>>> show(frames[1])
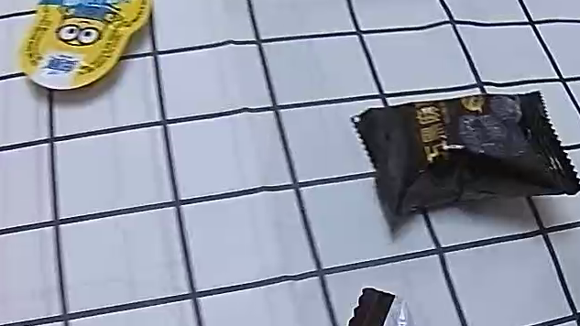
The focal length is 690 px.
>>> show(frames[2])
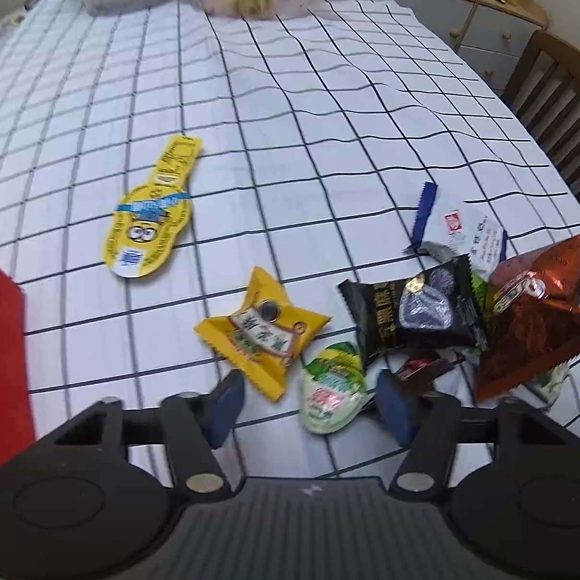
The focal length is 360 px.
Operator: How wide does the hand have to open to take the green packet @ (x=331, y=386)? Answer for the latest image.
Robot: 34 millimetres.
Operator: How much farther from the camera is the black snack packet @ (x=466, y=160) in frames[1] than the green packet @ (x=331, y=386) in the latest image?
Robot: 68 millimetres.
